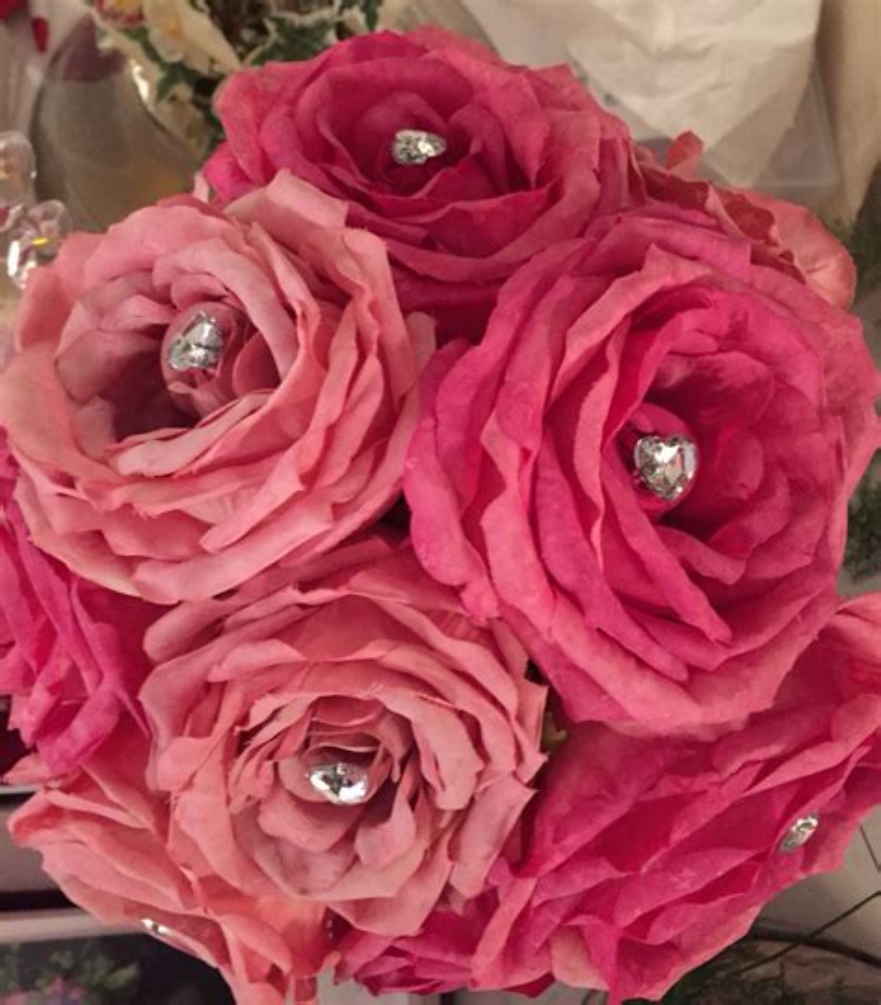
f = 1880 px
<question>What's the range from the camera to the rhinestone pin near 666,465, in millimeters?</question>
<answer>324mm</answer>
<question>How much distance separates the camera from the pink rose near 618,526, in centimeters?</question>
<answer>31.9cm</answer>
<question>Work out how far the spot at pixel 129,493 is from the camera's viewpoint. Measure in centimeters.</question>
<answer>32.5cm</answer>
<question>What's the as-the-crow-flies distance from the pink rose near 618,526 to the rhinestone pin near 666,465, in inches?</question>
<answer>0.6in</answer>
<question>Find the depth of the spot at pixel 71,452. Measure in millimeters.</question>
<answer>333mm</answer>
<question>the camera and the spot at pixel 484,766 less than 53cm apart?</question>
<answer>yes</answer>
